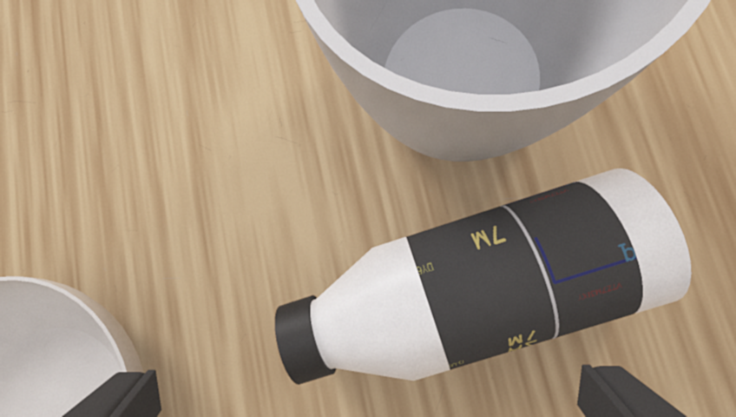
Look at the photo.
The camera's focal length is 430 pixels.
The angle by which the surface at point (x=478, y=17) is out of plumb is 90°.
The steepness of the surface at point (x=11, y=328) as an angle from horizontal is 30°.
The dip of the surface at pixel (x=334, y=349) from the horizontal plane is 32°.
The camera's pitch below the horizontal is 78°.
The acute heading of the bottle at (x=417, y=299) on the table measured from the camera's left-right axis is 17°.
